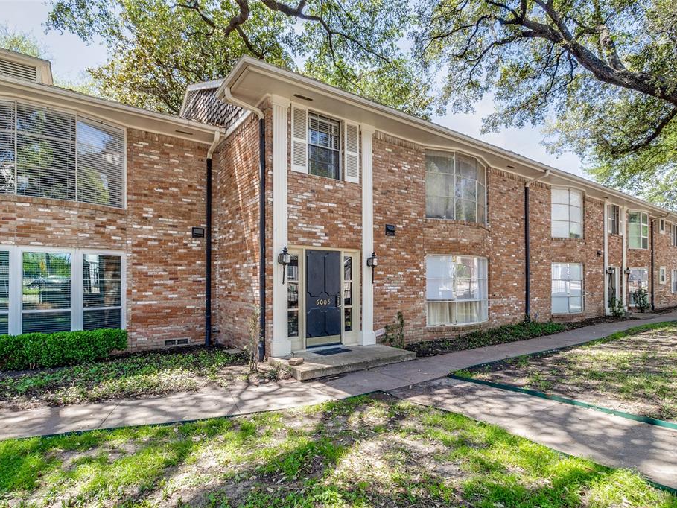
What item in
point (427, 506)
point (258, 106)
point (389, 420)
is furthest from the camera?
point (258, 106)

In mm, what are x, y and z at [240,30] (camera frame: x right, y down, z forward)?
(-3859, -8722, 13879)

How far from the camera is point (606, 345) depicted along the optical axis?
367 inches

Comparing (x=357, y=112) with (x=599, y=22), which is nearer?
(x=357, y=112)

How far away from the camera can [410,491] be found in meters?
2.89

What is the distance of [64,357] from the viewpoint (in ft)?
21.2

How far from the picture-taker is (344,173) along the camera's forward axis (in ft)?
26.1

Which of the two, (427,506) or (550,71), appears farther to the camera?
(550,71)

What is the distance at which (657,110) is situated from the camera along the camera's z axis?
1194cm

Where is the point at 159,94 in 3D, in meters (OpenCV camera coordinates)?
(-8.03, -7.16, 15.79)

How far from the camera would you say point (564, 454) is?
3.46m

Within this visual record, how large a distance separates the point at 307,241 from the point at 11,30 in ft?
66.2

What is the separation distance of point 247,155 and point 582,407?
7155 millimetres

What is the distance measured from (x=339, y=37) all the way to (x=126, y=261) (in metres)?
12.2

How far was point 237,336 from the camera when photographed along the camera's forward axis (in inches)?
308

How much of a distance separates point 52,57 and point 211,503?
902 inches

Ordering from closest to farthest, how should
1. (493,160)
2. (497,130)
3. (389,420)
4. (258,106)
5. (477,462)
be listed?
(477,462) → (389,420) → (258,106) → (493,160) → (497,130)

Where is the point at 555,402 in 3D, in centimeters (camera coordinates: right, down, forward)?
(295, 202, 497)

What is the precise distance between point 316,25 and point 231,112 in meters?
8.62

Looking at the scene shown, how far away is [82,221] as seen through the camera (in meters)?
7.23

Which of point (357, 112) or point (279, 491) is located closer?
point (279, 491)

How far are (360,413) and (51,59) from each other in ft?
73.3

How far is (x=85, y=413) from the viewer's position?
4.43 metres
